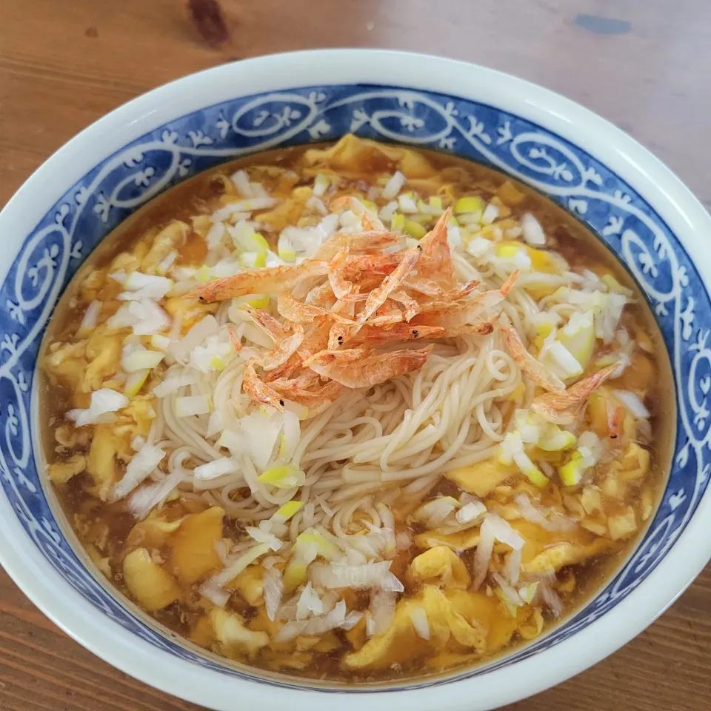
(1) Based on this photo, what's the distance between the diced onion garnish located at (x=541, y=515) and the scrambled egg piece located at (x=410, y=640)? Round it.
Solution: 2 in
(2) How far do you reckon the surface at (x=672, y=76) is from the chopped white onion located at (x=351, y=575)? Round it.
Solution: 9 in
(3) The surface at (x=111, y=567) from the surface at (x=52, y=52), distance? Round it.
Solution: 8 in
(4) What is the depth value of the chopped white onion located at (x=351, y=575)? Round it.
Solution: 10 in
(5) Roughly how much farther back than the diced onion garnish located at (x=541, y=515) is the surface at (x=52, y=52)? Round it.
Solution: 4 in
